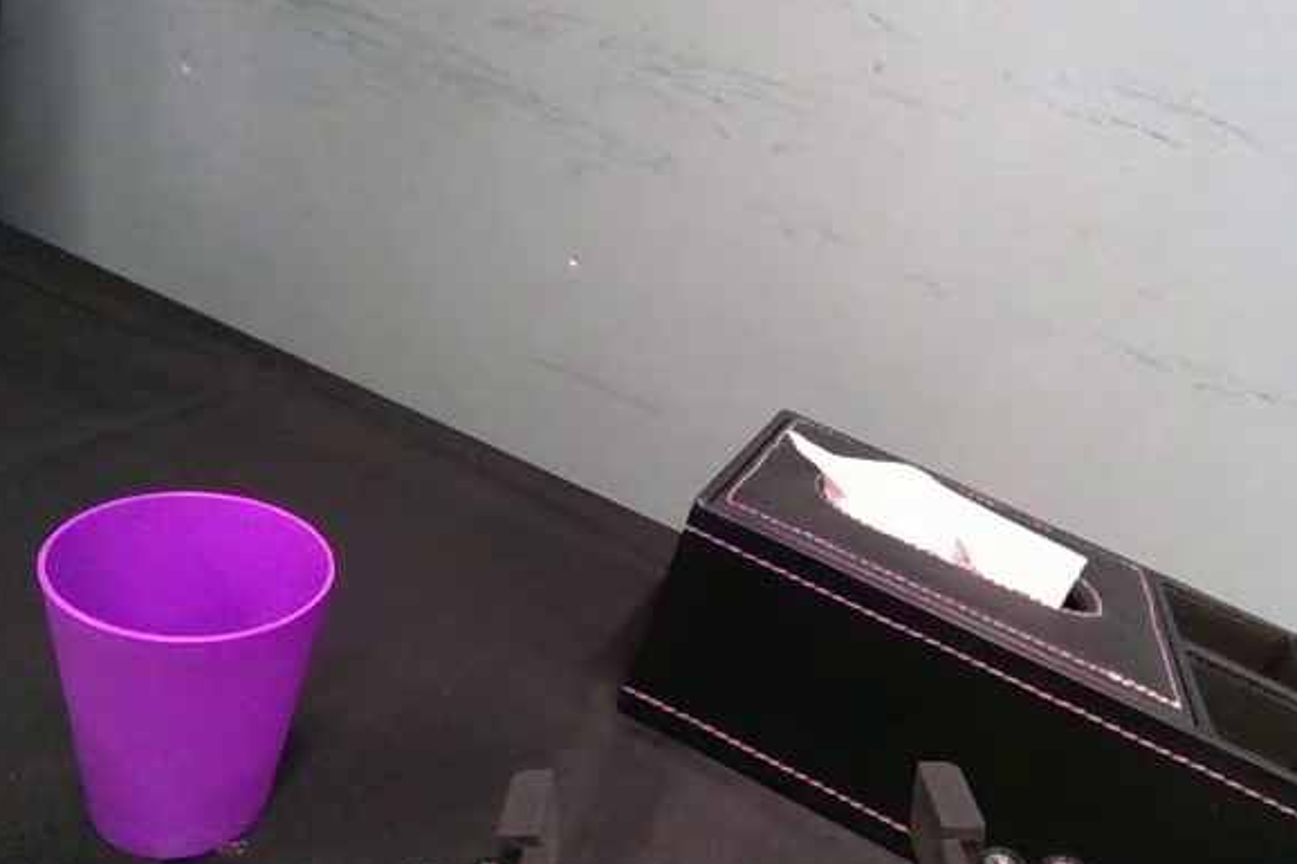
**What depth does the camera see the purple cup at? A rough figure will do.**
About 25 centimetres.

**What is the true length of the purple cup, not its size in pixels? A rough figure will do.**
About 9 centimetres.

